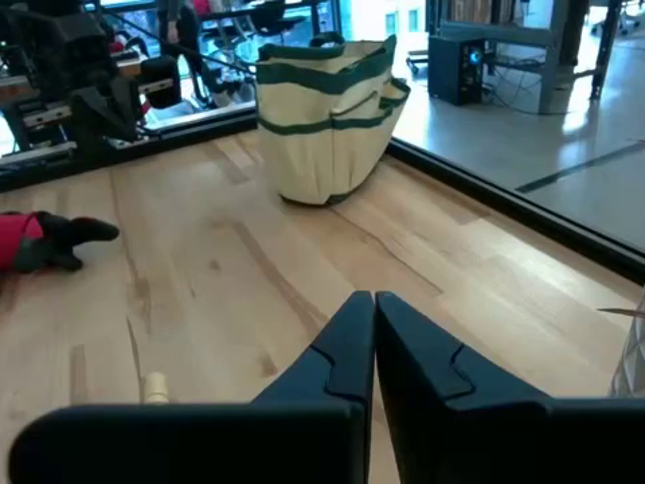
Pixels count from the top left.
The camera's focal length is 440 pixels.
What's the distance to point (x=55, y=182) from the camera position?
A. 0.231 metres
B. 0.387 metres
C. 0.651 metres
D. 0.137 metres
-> C
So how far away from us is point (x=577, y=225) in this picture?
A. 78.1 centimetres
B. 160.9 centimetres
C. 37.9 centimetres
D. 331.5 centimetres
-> C
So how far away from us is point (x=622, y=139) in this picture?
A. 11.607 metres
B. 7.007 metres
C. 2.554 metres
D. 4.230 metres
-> C
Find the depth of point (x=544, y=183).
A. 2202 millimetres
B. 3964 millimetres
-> A
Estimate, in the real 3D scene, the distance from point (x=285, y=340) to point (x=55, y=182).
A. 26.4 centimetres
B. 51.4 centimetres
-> B
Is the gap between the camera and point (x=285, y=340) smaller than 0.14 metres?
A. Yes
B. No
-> B
